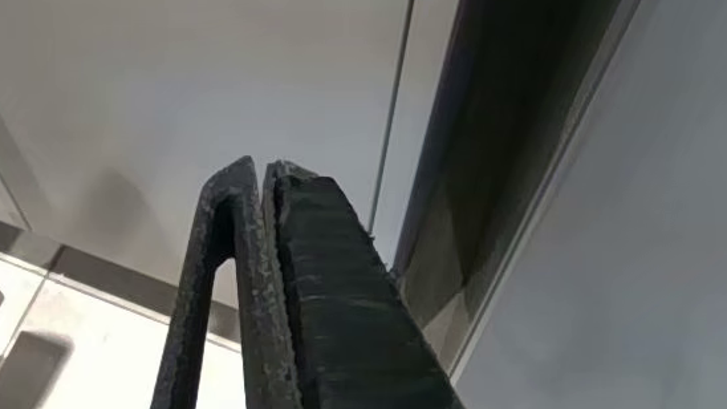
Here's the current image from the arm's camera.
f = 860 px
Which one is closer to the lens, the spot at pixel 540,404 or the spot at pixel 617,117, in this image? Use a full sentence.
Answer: Out of the spot at pixel 540,404 and the spot at pixel 617,117, closest to the camera is the spot at pixel 617,117.
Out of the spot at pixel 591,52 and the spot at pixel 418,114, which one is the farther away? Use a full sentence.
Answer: Between the spot at pixel 418,114 and the spot at pixel 591,52, the one that lies farther from the camera is the spot at pixel 418,114.
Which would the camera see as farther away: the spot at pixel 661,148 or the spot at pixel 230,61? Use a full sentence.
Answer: Of the two, the spot at pixel 661,148 and the spot at pixel 230,61, the farther is the spot at pixel 230,61.
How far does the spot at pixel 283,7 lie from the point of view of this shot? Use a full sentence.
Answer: The spot at pixel 283,7 lies at roughly 37.5 cm from the camera.
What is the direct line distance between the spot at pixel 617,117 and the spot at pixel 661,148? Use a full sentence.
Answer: The straight-line distance between the spot at pixel 617,117 and the spot at pixel 661,148 is 1.6 cm.
